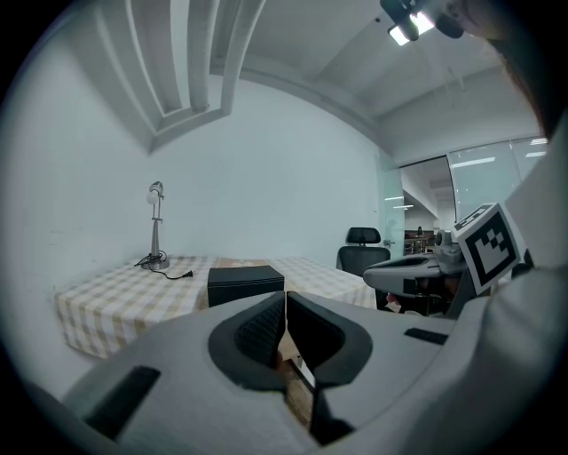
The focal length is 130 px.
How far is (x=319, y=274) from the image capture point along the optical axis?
670 mm

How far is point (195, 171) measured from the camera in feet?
2.555

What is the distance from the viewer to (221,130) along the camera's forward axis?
0.836m

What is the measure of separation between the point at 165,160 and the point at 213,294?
0.982 meters

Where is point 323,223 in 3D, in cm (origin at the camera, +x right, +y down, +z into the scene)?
(36.4, -2.8, 118.9)

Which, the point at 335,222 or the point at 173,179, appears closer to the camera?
the point at 173,179

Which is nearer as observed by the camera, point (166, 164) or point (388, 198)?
point (166, 164)

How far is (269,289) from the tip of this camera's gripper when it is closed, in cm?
26.2

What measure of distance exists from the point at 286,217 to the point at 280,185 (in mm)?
256

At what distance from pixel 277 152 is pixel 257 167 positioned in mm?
226

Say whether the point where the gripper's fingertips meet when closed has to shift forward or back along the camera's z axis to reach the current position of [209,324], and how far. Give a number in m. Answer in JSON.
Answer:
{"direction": "back", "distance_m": 0.054}

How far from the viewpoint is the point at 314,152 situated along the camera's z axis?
3.834 feet

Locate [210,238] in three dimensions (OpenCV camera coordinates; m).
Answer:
(-0.481, 0.080, 0.822)

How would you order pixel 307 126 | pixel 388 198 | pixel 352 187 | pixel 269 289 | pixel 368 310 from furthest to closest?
pixel 388 198
pixel 352 187
pixel 307 126
pixel 269 289
pixel 368 310

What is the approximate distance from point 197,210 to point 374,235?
5.184 ft

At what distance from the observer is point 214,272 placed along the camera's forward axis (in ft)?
1.144

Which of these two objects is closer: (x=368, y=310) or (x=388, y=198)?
(x=368, y=310)

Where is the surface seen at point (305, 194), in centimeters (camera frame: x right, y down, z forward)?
(19.0, -27.7, 111.6)

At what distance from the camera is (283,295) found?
9.8cm

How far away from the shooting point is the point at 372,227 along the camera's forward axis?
5.010 ft

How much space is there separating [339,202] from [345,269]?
2.193ft

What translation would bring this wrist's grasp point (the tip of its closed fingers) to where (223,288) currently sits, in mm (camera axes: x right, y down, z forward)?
(-152, 95, 179)

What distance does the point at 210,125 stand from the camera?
31.59 inches

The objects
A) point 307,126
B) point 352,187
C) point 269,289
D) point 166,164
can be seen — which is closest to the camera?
point 269,289

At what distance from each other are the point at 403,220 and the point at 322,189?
182.2 cm

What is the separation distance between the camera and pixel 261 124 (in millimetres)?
961

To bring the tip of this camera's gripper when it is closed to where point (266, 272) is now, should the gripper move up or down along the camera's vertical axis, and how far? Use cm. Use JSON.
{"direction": "down", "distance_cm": 8.5}
